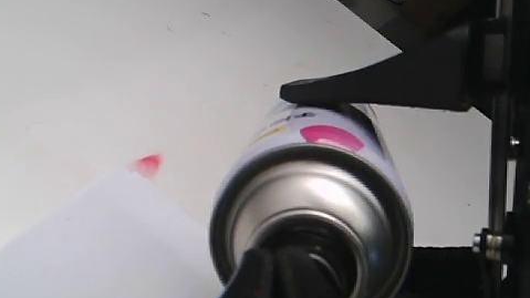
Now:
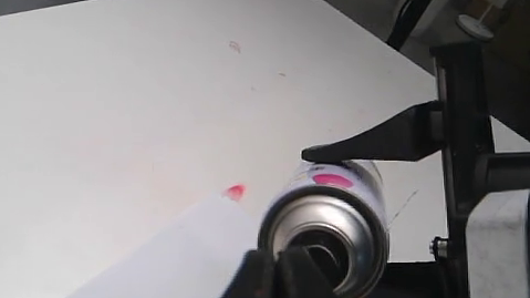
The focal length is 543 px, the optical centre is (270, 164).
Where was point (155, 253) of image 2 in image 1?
[35, 252]
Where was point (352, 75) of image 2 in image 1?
[286, 23]
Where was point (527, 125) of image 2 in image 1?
hidden
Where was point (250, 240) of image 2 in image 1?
[172, 229]
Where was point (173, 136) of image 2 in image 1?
[64, 87]
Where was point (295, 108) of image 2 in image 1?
[223, 57]
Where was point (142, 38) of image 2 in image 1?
out of view
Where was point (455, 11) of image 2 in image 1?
out of view
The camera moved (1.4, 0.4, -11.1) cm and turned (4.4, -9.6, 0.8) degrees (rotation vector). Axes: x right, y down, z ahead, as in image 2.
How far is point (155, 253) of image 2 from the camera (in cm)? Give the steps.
Same point in image 1: (35, 252)
Lens distortion: small
Corrected for the turn = (35, 252) rotated by (-4.4, 9.6, -0.8) degrees = (135, 292)
Shift in y = 292 - 253 = 39 px
Pixels from centre = 292 - 164 = 128 px
Depth = (focal length * move down - pixels from centre * move ahead) / shift = (543 * 0.4 - 128 * (-11.1)) / 39 = (217.2 - (-1420.8)) / 39 = 1638 / 39 = 42.0 cm
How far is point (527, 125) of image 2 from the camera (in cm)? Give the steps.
Same point in image 1: hidden, so can't triangulate
Estimated depth ≈ 271.4 cm
